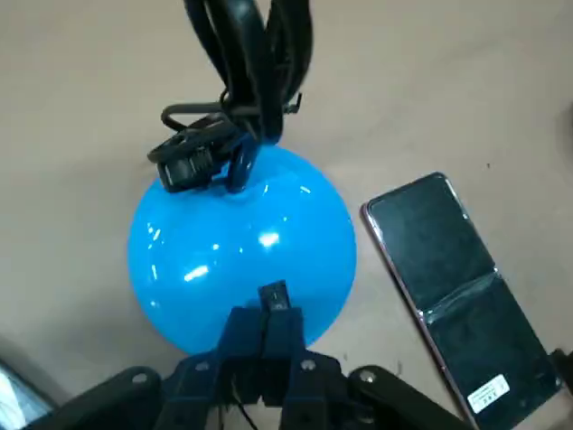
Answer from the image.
Out of the spot at pixel (134, 269) and the spot at pixel (398, 275), which one is the farther away? Format: JSON
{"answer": "spot at pixel (398, 275)"}
Guess how far the spot at pixel (455, 280) is from the lens. Measure in cm. Format: JSON
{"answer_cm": 24}
Tell me how far into the scene the spot at pixel (189, 193) sits, measured from the camera. Measure in cm. Format: JSON
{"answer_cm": 21}
How far from the camera would you say the spot at pixel (220, 300) is? Measure in cm. Format: JSON
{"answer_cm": 20}
